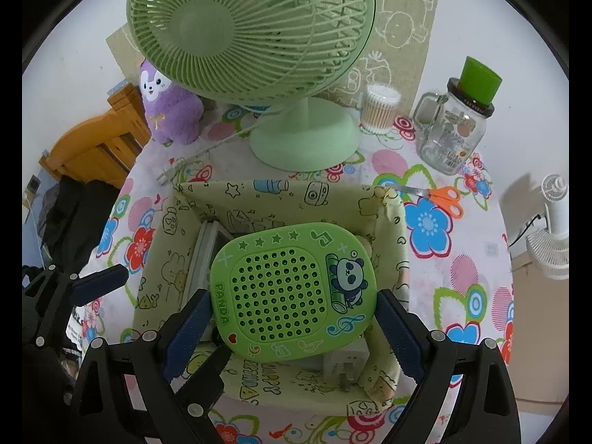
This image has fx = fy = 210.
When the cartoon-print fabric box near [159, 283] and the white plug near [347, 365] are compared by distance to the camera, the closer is the white plug.
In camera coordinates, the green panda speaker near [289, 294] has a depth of 10.7 cm.
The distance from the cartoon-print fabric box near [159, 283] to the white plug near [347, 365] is 16.1 cm.
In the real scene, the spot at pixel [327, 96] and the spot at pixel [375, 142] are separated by 13.5 cm, point to point.
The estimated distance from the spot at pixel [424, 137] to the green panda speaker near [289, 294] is 30.7 cm.
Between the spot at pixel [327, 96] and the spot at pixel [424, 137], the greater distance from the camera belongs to the spot at pixel [327, 96].
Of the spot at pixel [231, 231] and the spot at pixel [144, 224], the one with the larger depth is the spot at pixel [144, 224].
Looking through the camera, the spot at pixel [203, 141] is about 32.9 cm away.
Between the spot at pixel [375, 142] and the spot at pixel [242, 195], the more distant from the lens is the spot at pixel [375, 142].
